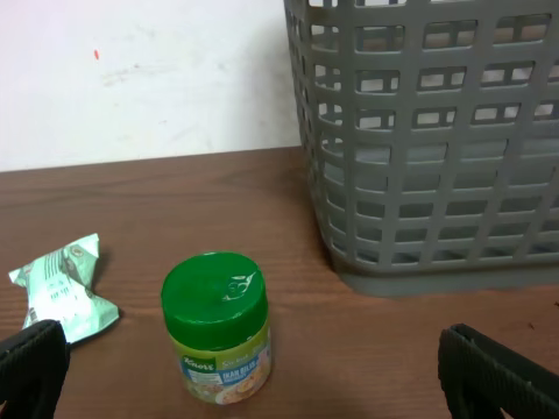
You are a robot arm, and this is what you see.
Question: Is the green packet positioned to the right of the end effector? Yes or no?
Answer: No

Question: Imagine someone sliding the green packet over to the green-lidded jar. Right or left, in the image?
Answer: Right

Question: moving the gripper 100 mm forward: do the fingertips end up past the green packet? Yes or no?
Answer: No

